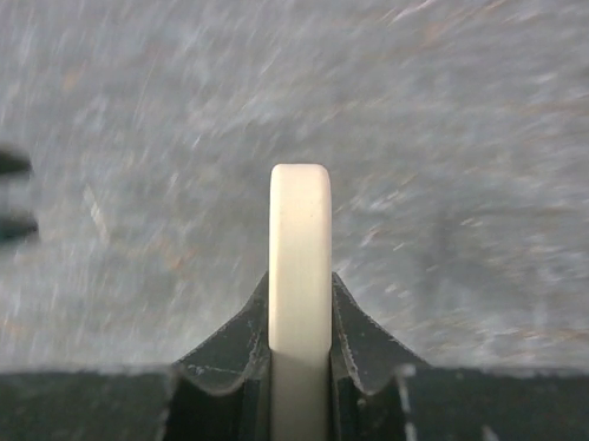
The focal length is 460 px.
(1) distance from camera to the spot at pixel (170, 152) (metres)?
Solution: 0.449
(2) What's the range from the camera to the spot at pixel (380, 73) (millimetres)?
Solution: 400
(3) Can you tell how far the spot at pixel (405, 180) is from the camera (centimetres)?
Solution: 37.1
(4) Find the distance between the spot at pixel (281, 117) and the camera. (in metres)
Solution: 0.420
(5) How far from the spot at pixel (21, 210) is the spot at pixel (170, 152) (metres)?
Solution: 0.180
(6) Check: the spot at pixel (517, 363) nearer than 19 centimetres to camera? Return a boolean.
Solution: false
